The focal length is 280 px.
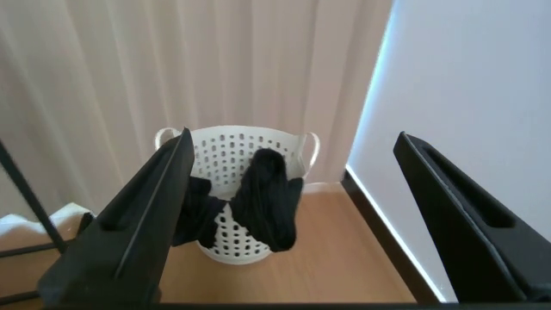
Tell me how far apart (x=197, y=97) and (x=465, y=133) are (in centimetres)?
72.5

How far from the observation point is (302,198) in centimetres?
117.5

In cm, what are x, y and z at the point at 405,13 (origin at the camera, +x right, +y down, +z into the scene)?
(37.8, -40.5, 79.7)

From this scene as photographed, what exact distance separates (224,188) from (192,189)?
41.4 centimetres

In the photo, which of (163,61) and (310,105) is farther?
(310,105)

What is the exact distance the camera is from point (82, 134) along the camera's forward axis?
84.7 cm

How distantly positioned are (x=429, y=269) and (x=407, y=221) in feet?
0.470

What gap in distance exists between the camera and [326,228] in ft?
3.470

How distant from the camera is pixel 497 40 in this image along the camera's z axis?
0.571 meters

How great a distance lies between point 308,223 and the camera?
1.071 metres

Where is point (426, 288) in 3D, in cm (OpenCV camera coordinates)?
(45.4, 39.5, 82.0)

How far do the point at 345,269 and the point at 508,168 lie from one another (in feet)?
1.833

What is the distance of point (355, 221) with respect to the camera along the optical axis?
109.3 centimetres

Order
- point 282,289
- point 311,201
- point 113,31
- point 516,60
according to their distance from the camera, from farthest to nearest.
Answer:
1. point 311,201
2. point 282,289
3. point 113,31
4. point 516,60

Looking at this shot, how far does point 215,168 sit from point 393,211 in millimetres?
640

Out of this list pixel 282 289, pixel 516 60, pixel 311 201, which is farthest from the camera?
pixel 311 201

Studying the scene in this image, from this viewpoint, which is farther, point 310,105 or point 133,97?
point 310,105

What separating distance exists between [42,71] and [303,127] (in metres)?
0.764

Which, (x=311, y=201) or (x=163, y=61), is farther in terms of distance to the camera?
(x=311, y=201)

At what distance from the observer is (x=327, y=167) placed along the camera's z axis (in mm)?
1171

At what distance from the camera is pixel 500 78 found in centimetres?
57.1

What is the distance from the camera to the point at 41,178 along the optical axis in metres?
0.916

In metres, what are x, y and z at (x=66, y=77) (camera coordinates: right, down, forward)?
(-0.559, -0.210, 0.752)
